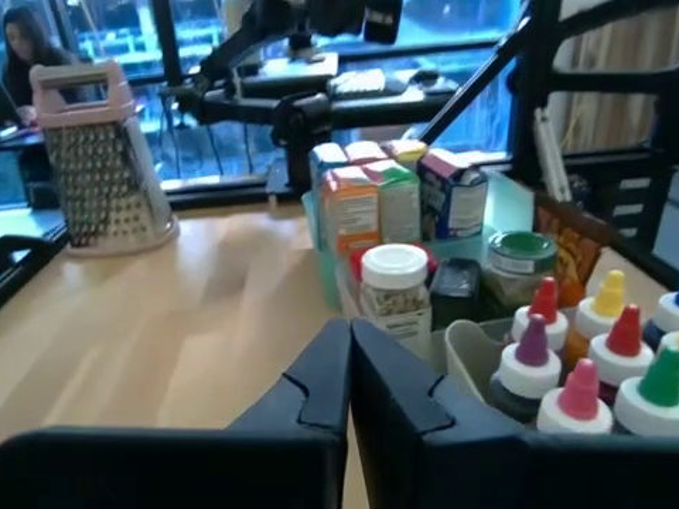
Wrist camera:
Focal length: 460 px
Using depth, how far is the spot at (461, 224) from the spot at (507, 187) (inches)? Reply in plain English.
I'd say 6.6 inches.
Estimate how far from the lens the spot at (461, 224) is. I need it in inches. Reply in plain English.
17.3 inches, roughly.
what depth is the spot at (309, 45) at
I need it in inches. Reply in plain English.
Roughly 27.1 inches from the viewpoint.
